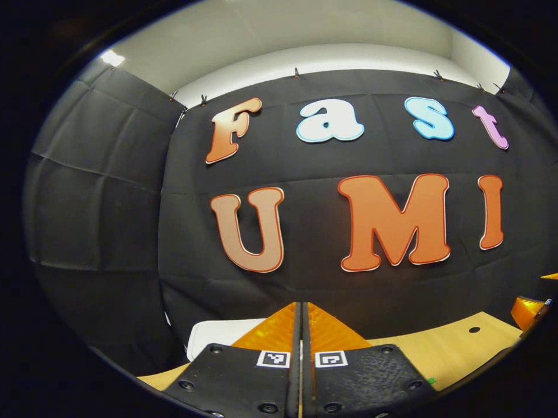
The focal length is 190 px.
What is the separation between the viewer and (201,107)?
16.86 inches

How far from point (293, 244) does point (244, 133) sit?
0.870 feet

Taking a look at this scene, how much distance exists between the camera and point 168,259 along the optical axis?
16.11 inches

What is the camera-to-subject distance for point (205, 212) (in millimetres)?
374

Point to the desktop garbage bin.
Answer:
[217,334]

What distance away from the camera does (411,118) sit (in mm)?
229

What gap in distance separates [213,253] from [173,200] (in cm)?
19.2

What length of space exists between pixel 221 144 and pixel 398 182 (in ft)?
1.15

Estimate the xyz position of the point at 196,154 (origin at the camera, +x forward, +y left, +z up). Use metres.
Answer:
(0.402, 0.201, 0.149)

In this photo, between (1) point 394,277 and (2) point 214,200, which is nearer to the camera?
(1) point 394,277

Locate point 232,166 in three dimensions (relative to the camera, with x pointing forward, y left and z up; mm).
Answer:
(353, 94, 94)

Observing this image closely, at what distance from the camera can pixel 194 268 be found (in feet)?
1.23

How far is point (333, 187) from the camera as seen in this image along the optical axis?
0.28 m

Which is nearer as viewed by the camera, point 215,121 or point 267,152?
point 267,152

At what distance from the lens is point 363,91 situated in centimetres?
26.4

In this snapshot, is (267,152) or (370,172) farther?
(267,152)

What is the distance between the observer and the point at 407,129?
23.2 cm

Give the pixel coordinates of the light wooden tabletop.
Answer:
(450,348)

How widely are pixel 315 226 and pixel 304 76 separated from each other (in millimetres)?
371
